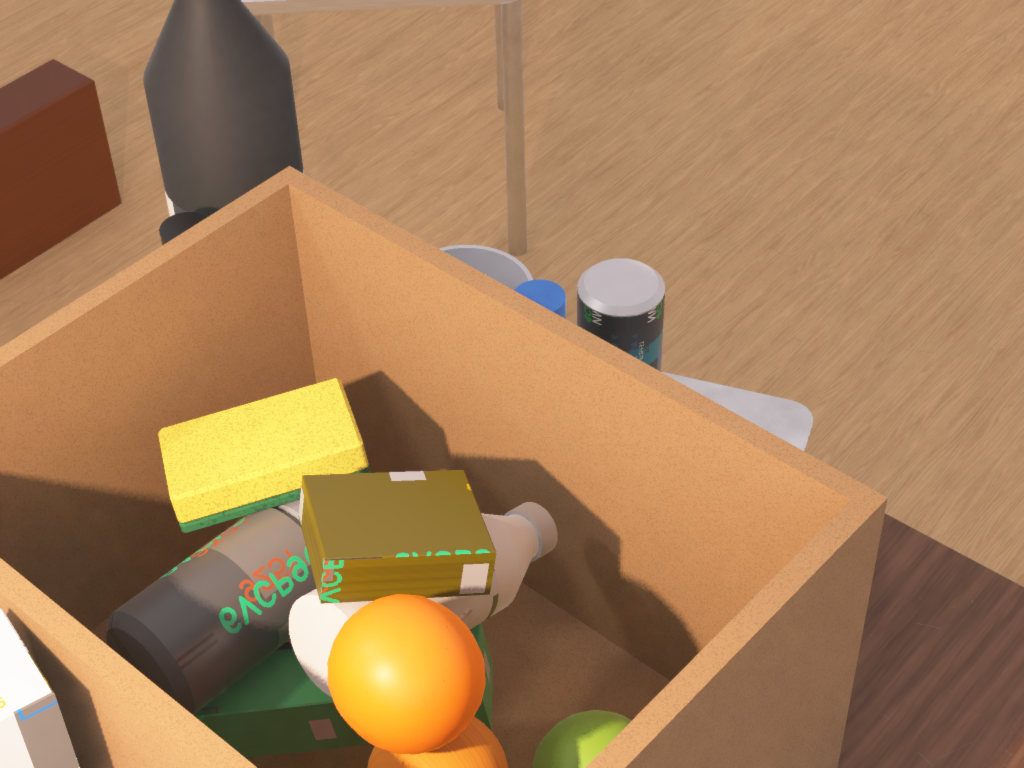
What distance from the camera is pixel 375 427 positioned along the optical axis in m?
1.06

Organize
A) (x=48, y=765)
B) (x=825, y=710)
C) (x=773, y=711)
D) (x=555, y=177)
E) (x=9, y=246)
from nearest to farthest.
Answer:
(x=48, y=765), (x=773, y=711), (x=825, y=710), (x=9, y=246), (x=555, y=177)

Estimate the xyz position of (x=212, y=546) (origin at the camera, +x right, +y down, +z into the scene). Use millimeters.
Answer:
(-156, 84, 896)

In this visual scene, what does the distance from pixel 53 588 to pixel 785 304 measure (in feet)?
5.44

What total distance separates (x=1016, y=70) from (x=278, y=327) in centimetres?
217.9

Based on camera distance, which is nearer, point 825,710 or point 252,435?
point 825,710

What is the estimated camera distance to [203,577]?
2.871 feet

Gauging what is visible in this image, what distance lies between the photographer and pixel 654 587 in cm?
94.3

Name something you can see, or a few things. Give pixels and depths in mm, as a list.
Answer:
- box [395, 535]: 825 mm
- sponge [259, 453]: 914 mm

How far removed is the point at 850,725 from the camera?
0.97 metres

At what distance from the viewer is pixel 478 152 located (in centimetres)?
277.1

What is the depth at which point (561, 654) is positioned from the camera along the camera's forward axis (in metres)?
1.00

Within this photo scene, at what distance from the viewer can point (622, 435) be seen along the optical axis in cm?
88.6

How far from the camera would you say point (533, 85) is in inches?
114.41

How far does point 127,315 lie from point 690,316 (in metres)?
1.61

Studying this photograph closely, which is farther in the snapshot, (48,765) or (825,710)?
(825,710)

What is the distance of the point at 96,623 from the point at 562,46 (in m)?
2.12

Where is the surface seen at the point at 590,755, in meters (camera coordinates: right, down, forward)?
(0.039, 0.187, 0.867)
